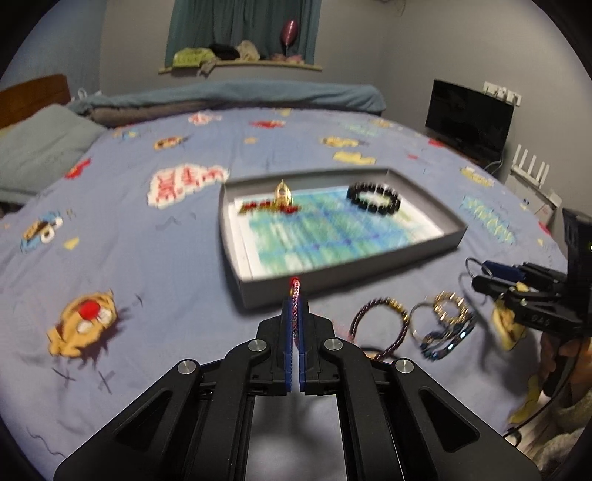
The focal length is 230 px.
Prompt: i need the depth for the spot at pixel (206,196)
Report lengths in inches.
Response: ~13 inches

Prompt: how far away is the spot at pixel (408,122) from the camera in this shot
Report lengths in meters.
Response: ~1.74 meters

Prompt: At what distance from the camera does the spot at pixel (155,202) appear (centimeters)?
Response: ~30 centimeters

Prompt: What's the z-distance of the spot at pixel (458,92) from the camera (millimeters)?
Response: ~1041 millimeters

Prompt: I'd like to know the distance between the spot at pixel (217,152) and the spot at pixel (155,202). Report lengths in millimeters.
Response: ~226 millimeters

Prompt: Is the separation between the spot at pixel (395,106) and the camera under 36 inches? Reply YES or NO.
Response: NO

